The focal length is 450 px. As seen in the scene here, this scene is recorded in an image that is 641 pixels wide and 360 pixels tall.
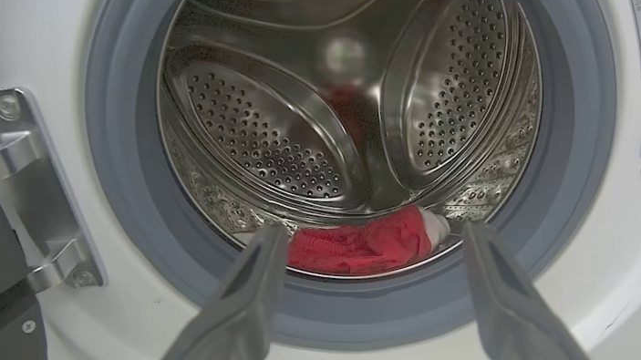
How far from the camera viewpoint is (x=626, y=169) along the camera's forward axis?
293 millimetres

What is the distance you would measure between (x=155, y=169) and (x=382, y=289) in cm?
21.7

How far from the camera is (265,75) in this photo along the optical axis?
669 millimetres

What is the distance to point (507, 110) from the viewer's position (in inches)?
26.06

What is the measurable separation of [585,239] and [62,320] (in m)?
0.395

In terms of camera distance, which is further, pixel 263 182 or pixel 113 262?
pixel 263 182

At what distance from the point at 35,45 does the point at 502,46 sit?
0.582 metres

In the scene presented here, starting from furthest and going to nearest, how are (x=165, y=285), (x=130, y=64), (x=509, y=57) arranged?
(x=509, y=57)
(x=165, y=285)
(x=130, y=64)

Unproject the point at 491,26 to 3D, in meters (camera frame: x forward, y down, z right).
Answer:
(0.638, -0.223, 0.248)

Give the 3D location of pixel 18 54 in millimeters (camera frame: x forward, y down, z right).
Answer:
(280, -71, -170)

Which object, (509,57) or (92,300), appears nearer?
(92,300)

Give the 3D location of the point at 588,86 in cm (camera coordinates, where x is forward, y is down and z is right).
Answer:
(26.9, -6.1, 17.0)

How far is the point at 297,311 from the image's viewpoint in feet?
1.219

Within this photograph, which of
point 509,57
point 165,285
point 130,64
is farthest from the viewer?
point 509,57

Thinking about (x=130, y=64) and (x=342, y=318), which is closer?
(x=130, y=64)

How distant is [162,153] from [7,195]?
9.7 centimetres

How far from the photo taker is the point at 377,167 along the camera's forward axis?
0.730 meters

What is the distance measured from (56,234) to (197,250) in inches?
3.56

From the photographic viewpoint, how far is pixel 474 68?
66.3cm

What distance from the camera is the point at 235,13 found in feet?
2.078

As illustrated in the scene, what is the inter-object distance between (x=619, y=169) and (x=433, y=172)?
44.2cm

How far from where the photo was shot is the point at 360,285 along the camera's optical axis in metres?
0.427

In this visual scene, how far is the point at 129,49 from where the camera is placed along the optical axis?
0.902 feet
